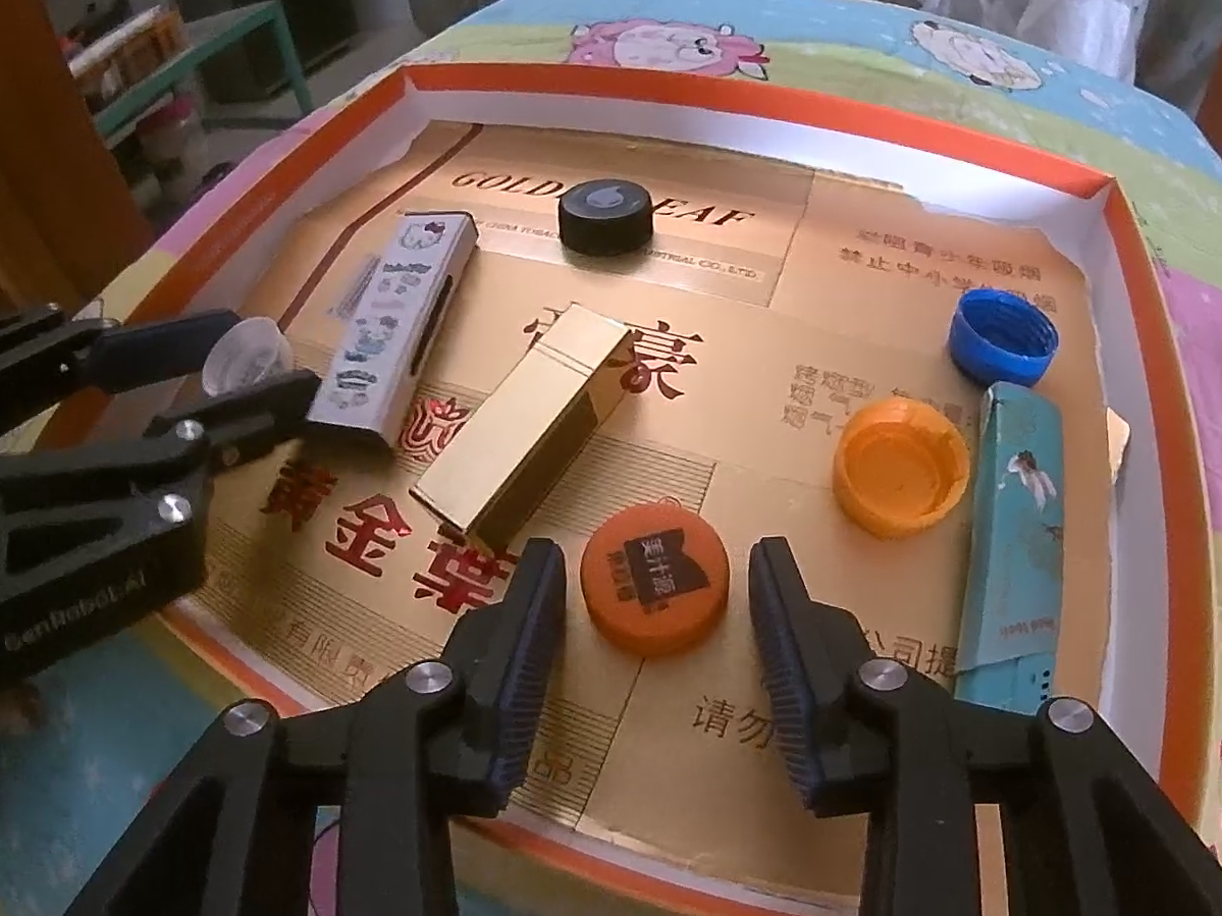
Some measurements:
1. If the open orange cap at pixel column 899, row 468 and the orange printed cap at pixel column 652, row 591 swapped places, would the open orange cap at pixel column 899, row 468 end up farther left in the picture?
Yes.
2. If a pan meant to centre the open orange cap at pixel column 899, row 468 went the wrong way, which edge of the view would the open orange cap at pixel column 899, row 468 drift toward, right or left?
Right.
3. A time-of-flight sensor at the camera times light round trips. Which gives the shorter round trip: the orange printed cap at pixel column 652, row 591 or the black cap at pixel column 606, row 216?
The orange printed cap.
